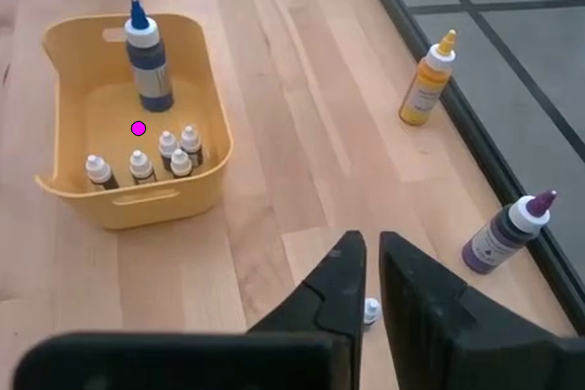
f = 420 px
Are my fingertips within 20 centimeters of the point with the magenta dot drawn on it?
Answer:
No.
